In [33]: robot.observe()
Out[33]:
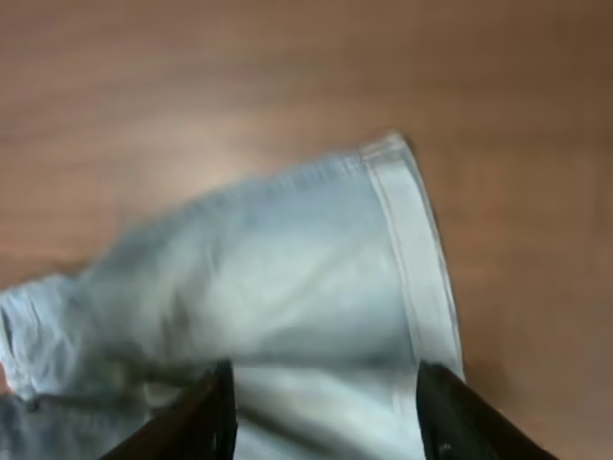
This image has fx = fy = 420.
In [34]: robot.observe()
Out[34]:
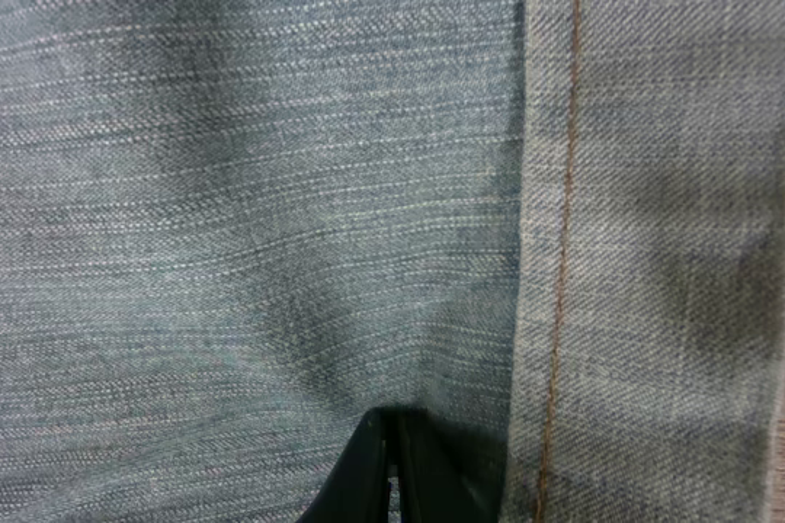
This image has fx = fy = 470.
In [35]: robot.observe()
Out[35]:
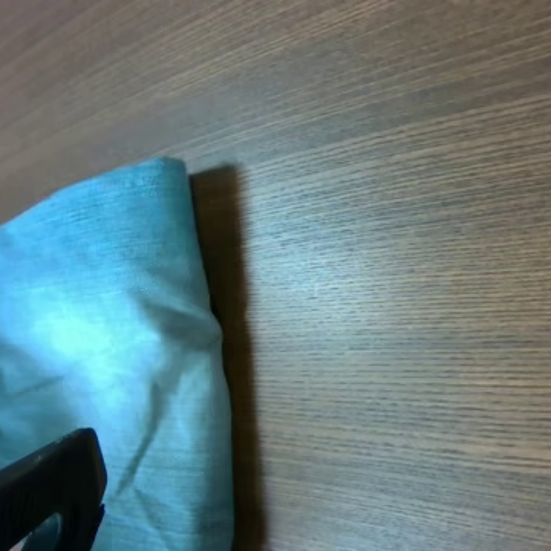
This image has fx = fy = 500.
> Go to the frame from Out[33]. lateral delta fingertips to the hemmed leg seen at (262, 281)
Left 0.069 m
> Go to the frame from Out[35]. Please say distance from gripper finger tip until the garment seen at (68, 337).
0.254 m
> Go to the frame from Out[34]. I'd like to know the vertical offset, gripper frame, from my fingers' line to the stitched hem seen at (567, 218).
Up 0.043 m
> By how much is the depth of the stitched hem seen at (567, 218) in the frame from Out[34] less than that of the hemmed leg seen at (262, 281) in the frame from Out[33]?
0.298 m
